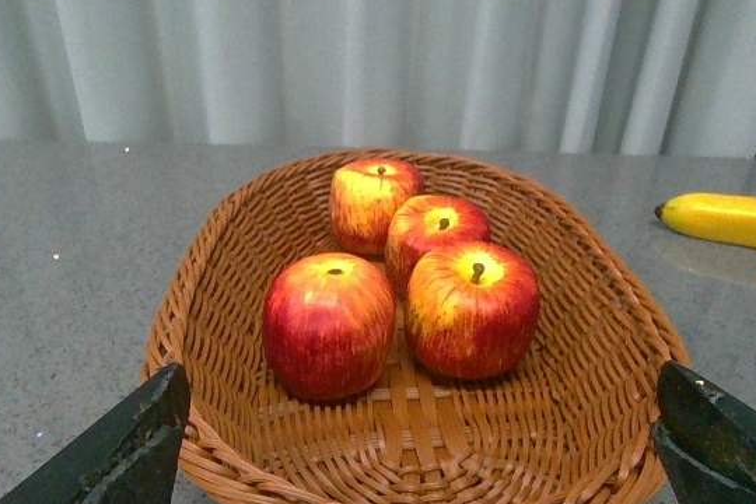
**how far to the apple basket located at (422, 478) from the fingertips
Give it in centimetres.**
Approximately 16.6cm.

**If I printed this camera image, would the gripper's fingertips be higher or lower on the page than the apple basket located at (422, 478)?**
Higher.

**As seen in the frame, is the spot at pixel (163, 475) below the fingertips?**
Yes.

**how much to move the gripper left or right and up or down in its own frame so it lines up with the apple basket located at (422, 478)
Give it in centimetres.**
Right by 1.7cm, down by 14.0cm.

